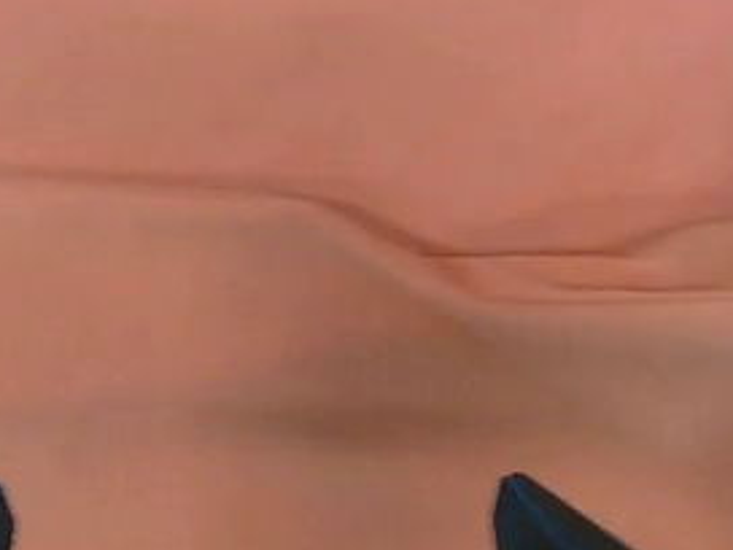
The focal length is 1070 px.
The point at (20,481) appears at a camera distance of 8.5 inches.
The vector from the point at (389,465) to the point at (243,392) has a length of 1.2 inches.
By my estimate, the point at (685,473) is 7.9 inches from the camera.
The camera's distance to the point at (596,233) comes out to 7.7 inches.
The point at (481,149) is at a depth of 7.7 inches.
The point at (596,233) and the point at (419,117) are 1.5 inches apart.
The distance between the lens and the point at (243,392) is 8.2 inches.
